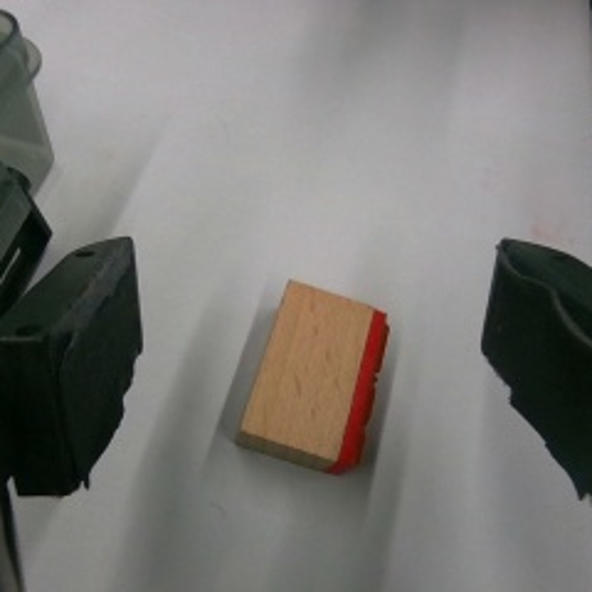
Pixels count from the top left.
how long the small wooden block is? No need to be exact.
4 cm

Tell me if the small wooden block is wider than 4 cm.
nope

